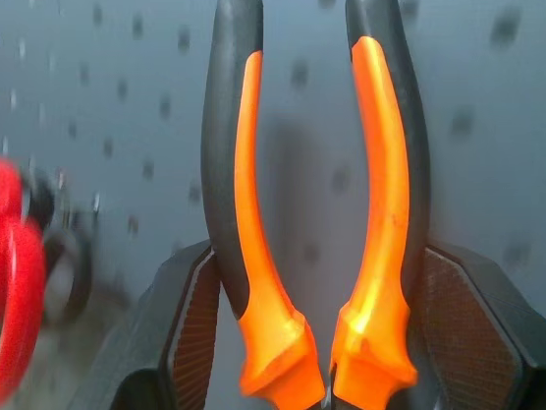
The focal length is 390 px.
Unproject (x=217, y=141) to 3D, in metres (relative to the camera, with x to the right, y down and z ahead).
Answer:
(-0.012, -0.014, 0.084)

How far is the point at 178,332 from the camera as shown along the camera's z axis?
2.53 inches

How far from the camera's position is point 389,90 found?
84mm

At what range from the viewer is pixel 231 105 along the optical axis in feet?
0.28

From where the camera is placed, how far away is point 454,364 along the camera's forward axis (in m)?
0.07

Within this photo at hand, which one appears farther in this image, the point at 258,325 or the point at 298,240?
the point at 298,240

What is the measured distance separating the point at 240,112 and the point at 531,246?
76 millimetres

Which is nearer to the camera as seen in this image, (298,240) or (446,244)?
(446,244)

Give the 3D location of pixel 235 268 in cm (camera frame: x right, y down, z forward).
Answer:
(-0.8, 1.4, 8.4)

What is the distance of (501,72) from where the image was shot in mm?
93

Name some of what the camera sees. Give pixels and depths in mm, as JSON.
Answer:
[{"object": "pliers", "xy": [382, 213], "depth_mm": 85}]

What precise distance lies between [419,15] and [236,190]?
0.218 ft

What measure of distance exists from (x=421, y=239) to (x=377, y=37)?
0.148ft

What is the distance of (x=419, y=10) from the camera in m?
0.10

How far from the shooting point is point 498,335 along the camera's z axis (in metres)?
0.06

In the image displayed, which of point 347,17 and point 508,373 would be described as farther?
point 347,17

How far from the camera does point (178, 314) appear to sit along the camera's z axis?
67 mm

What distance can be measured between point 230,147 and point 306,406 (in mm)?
60
